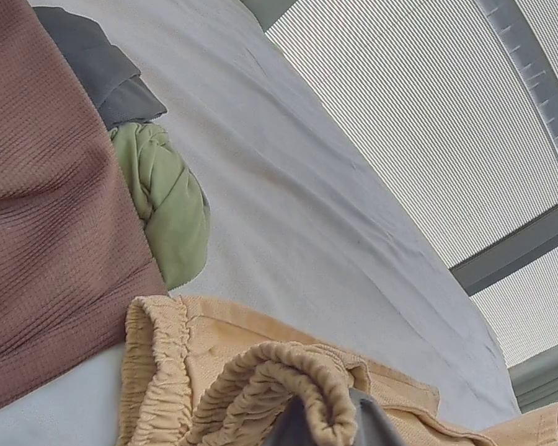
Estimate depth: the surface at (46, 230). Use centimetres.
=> 14.1 centimetres
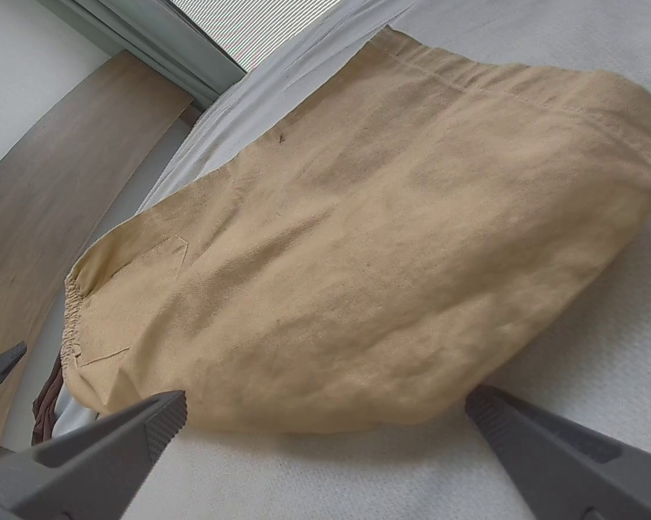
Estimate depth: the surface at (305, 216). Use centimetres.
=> 15.5 centimetres
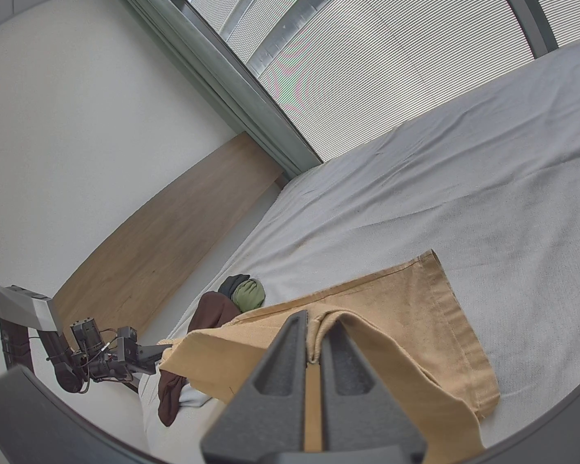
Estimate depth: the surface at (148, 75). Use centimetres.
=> 101.9 centimetres
